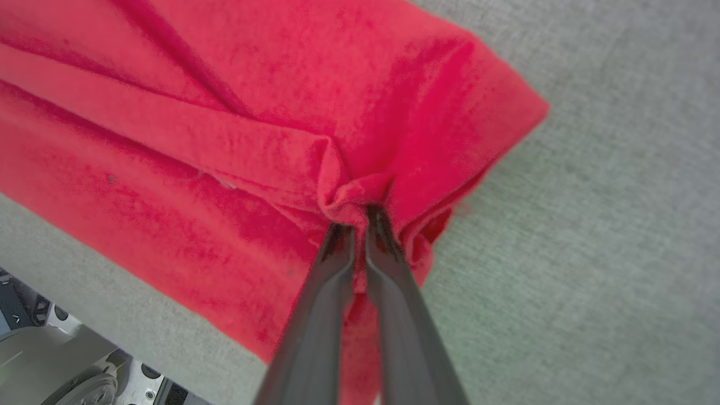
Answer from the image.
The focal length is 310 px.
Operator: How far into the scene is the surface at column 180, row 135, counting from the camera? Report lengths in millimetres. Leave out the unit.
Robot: 101
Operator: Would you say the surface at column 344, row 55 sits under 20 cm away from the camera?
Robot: yep
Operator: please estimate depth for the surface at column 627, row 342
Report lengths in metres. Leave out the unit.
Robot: 0.10
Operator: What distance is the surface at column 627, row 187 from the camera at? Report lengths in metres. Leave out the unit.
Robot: 0.09
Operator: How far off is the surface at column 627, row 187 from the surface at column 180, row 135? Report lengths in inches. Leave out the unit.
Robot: 6
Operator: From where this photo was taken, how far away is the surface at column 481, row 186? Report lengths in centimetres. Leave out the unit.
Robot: 10
